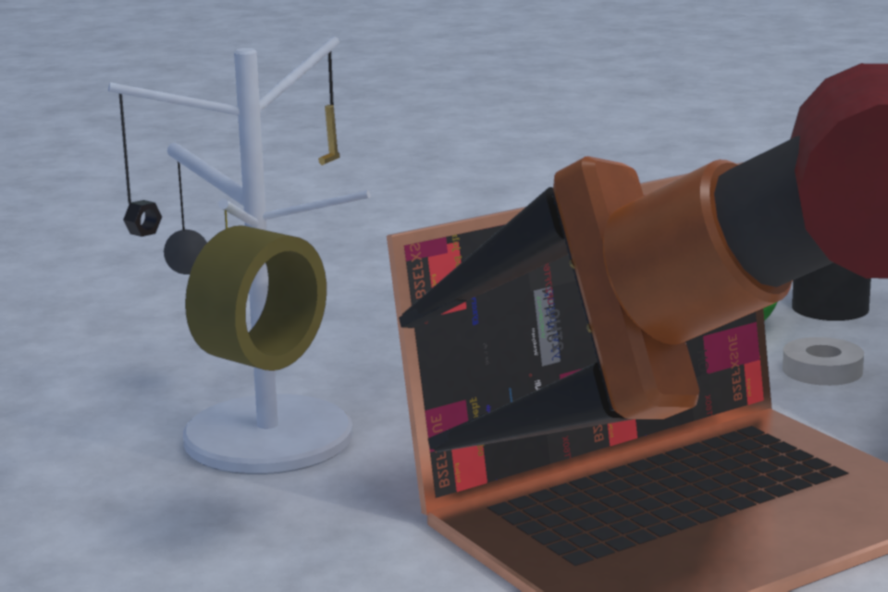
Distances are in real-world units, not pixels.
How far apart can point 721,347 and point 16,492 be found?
0.583 metres

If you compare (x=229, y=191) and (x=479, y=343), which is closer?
(x=479, y=343)

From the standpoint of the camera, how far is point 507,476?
1.323 metres

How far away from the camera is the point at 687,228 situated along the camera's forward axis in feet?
2.572

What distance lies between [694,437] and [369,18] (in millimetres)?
2063

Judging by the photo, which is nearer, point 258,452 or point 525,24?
point 258,452

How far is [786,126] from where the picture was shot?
2442mm

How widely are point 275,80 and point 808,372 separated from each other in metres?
1.463

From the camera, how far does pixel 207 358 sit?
1631 millimetres

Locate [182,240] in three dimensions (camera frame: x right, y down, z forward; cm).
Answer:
(-22.6, -4.8, 149.1)

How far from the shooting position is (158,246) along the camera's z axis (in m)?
1.968

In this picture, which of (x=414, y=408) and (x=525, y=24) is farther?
(x=525, y=24)

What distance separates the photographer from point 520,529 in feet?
4.126

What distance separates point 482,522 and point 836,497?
0.883ft

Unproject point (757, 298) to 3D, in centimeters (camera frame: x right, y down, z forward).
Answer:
(14.3, 0.1, 78.8)

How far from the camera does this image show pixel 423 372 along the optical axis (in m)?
1.275

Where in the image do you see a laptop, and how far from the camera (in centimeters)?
(624, 481), 133.1 centimeters

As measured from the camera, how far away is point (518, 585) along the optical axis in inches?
47.02
